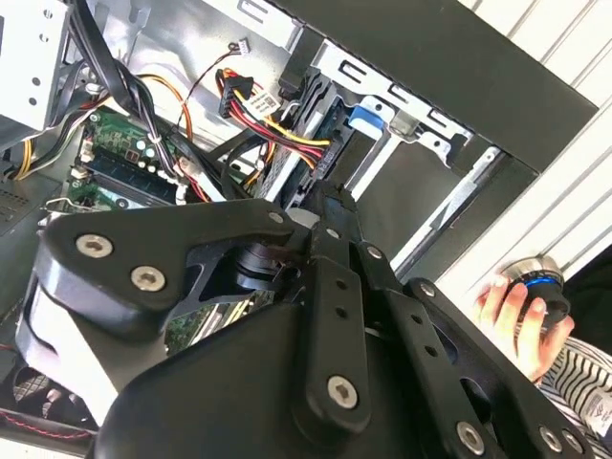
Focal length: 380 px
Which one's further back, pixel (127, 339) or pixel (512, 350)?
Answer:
pixel (512, 350)
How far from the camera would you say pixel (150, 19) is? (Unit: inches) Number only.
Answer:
11.7
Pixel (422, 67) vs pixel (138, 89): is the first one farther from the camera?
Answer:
Nope
